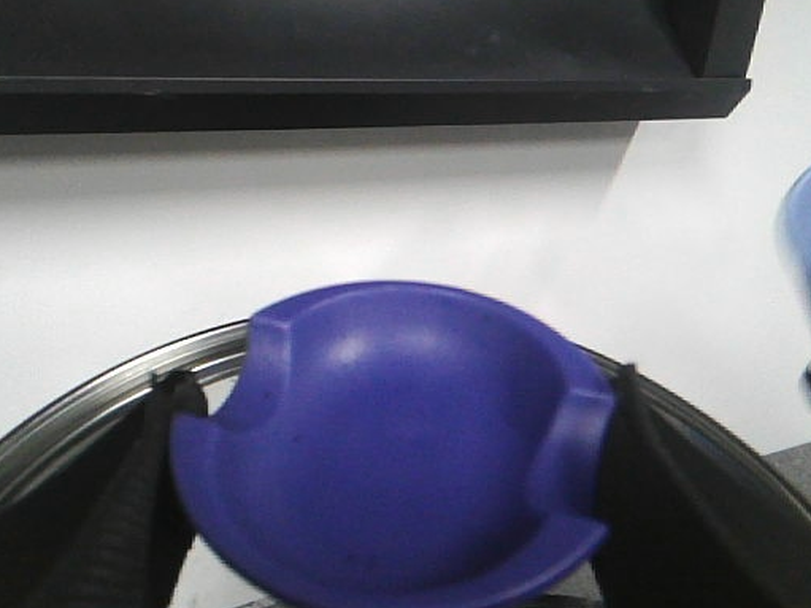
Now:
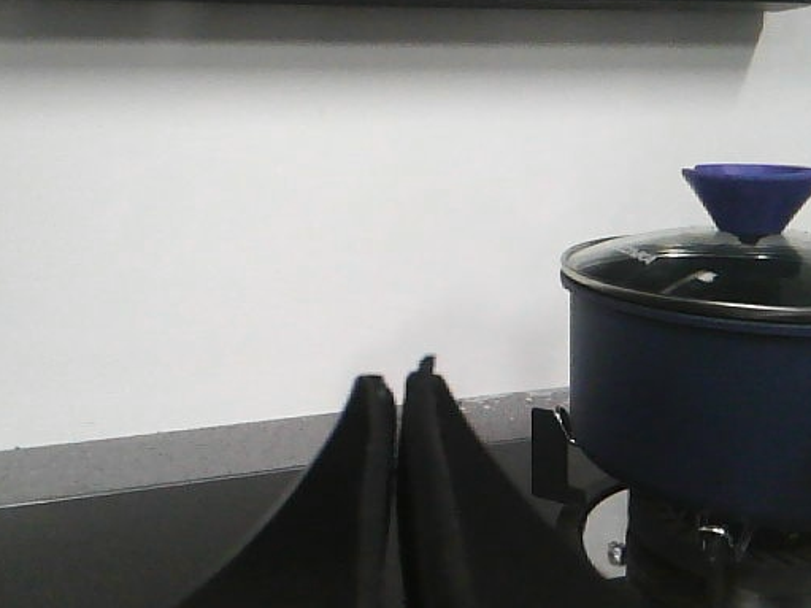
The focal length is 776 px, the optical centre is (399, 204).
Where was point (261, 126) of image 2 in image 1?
out of view
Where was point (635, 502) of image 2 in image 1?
out of view
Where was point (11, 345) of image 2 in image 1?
out of view
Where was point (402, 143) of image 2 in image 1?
[136, 302]
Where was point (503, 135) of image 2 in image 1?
[294, 276]
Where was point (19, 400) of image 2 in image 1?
out of view
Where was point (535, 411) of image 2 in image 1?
out of view
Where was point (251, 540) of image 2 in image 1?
on the gripper
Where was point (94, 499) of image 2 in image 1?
out of view
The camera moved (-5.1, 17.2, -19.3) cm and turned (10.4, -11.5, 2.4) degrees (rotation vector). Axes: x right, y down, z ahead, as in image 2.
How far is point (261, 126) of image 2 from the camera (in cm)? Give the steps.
Match in image 1: out of view, so can't triangulate
Estimated depth ≈ 56.0 cm
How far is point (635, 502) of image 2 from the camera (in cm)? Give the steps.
Match in image 1: out of view, so can't triangulate
Estimated depth ≈ 37.9 cm
